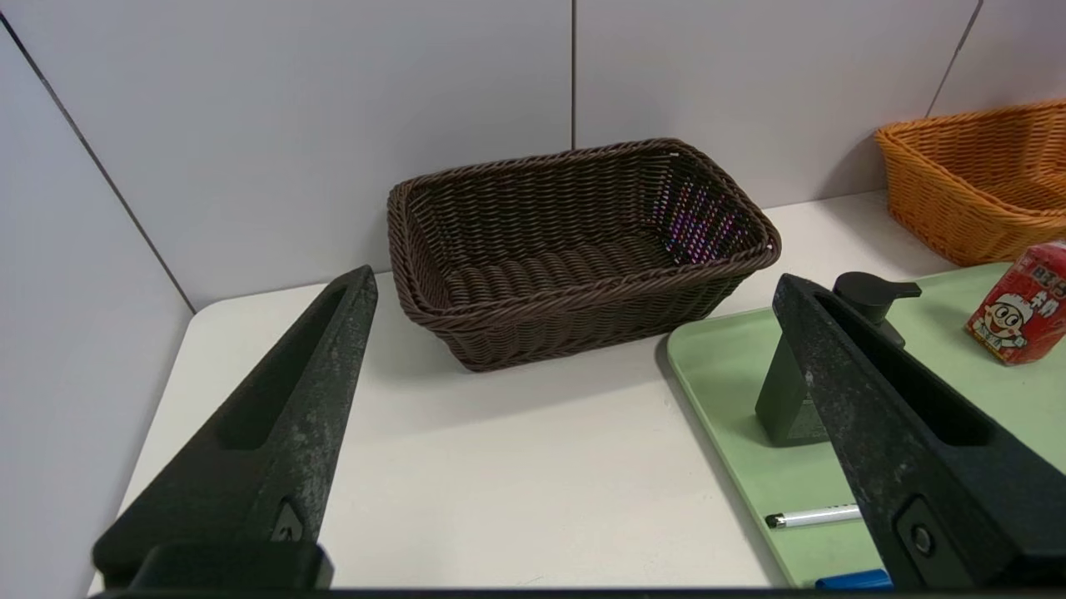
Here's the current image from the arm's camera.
Q: Of the two sideways gaps around the red snack packet at pixel (1016, 325), is the gap to the left border the larger one?
A: yes
Q: Suppose the red snack packet at pixel (1016, 325) gets towed away from the dark pump bottle at pixel (786, 413). Which side of the red snack packet at pixel (1016, 325) is at the back, left or right?
A: left
